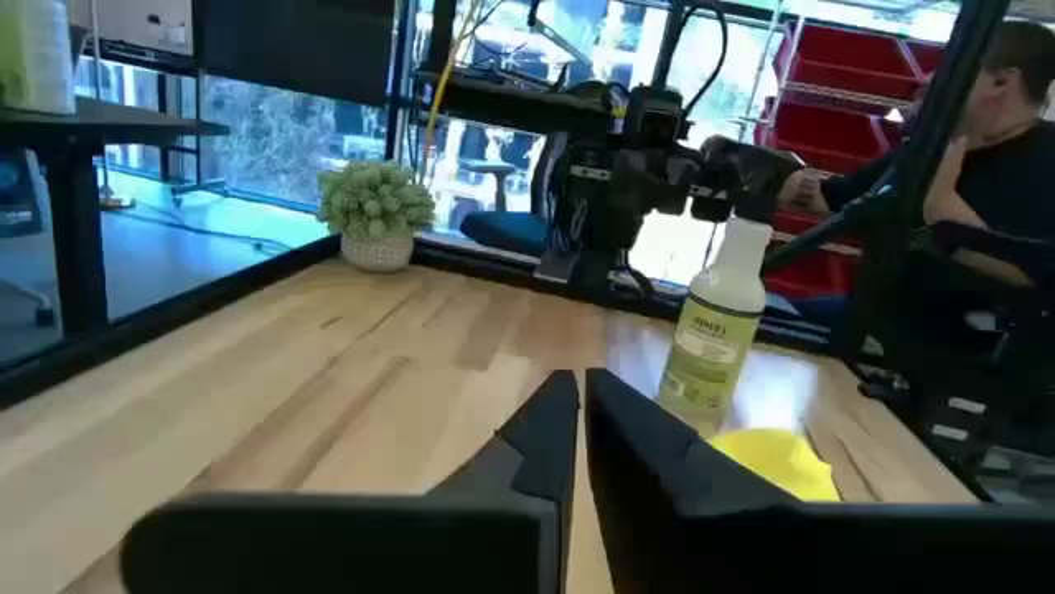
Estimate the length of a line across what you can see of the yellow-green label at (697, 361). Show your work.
True span: about 6.0 cm
Edges: (672, 353), (738, 374)
Span in pixels = sqrt((738 - 672)^2 + (374 - 353)^2) = 69 px
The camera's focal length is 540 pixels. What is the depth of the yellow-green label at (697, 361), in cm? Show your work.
Distance = focal length * true span / span in pixels = 540 * 6.0 / 69 = 47.0 cm
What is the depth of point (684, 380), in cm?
48.9
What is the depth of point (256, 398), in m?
0.405
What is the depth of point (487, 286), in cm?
75.7
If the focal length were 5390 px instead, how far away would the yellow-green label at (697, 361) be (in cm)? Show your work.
Distance = focal length * true span / span in pixels = 5390 * 6.0 / 69 = 468.7 cm
